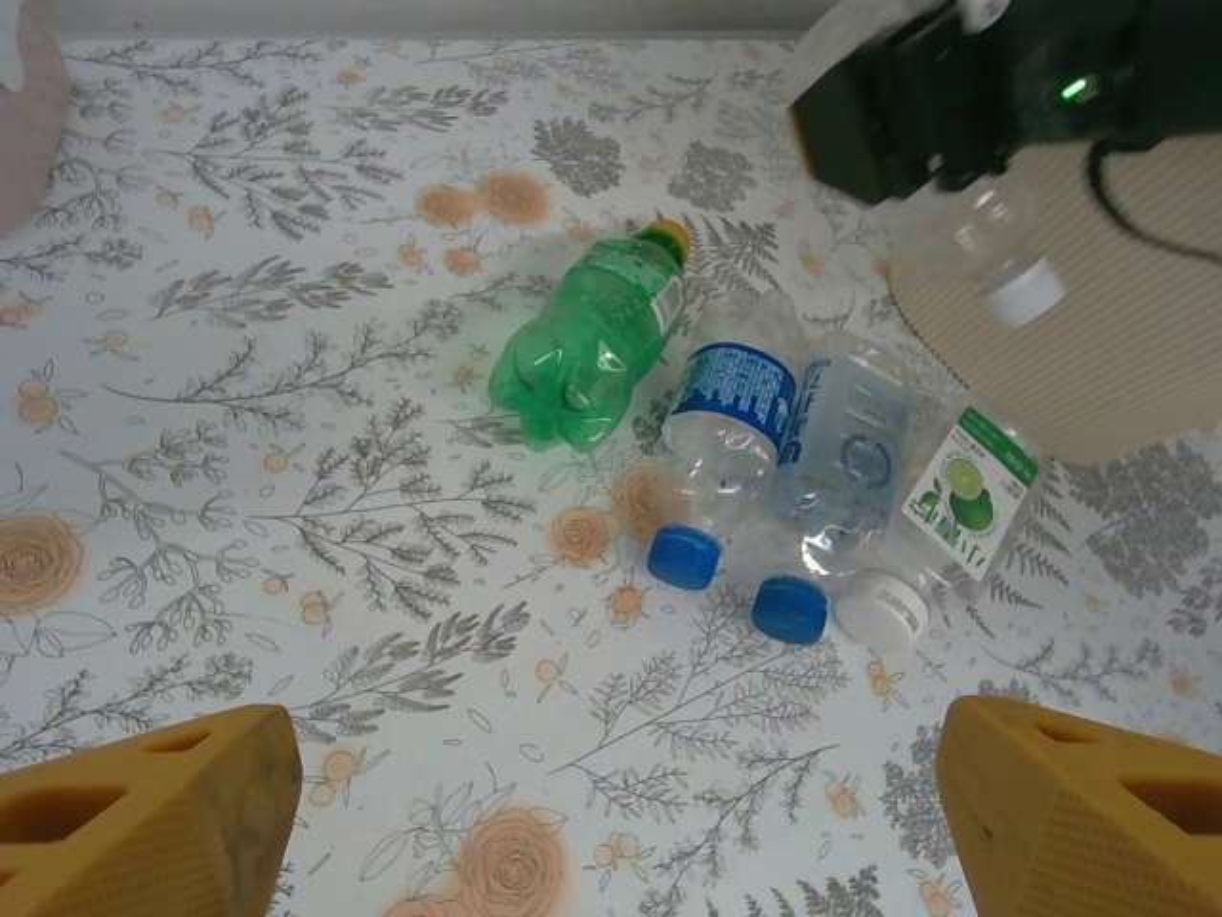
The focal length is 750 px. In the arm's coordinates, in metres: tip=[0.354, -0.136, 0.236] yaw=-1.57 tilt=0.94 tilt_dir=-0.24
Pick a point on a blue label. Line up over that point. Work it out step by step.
Blue label: at (732, 381)
Going straight down, the gripper lands at: (442, 799)
Gap right in the picture ≈ 0.115 m
Gap up in the picture ≈ 0.177 m
Picture right, in the arm's axes = (cos(yaw), sin(yaw)) = (cos(-1.57), sin(-1.57)) = (0.001, -1.000)
Picture up, in the arm's axes = (-sin(yaw), cos(yaw)) = (1.000, 0.001)
Move = gap right · picture right + gap up · picture up = 0.115 · (0.001, -1.000) + 0.177 · (1.000, 0.001) = (0.177, -0.115) m
Goal = tip + move = (0.354, -0.136) + (0.177, -0.115) = (0.531, -0.251) m
Length of the move = √(0.177² + (-0.115)²) = 0.211 m
Lined up to begin with (within 0.02 m)? 0.211 ≥ 0.02, so no
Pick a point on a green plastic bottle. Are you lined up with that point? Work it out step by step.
Green plastic bottle: at (569, 367)
Going straight down, the gripper lands at: (442, 799)
Gap right in the picture ≈ 0.034 m
Gap up in the picture ≈ 0.164 m
Picture right, in the arm's axes = (cos(yaw), sin(yaw)) = (cos(-1.57), sin(-1.57)) = (0.001, -1.000)
Picture up, in the arm's axes = (-sin(yaw), cos(yaw)) = (1.000, 0.001)
Move = gap right · picture right + gap up · picture up = 0.034 · (0.001, -1.000) + 0.164 · (1.000, 0.001) = (0.164, -0.034) m
Goal = tip + move = (0.354, -0.136) + (0.164, -0.034) = (0.518, -0.170) m
Length of the move = √(0.164² + (-0.034)²) = 0.167 m
Lined up (within 0.02 m)? 0.167 ≥ 0.02, so no
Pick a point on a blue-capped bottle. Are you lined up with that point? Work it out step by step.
Blue-capped bottle: at (728, 421)
Going straight down, the gripper lands at: (442, 799)
Gap right in the picture ≈ 0.112 m
Gap up in the picture ≈ 0.156 m
Picture right, in the arm's axes = (cos(yaw), sin(yaw)) = (cos(-1.57), sin(-1.57)) = (0.001, -1.000)
Picture up, in the arm's axes = (-sin(yaw), cos(yaw)) = (1.000, 0.001)
Move = gap right · picture right + gap up · picture up = 0.112 · (0.001, -1.000) + 0.156 · (1.000, 0.001) = (0.156, -0.112) m
Goal = tip + move = (0.354, -0.136) + (0.156, -0.112) = (0.510, -0.248) m
Length of the move = √(0.156² + (-0.112)²) = 0.192 m
Lined up (within 0.02 m)? 0.192 ≥ 0.02, so no
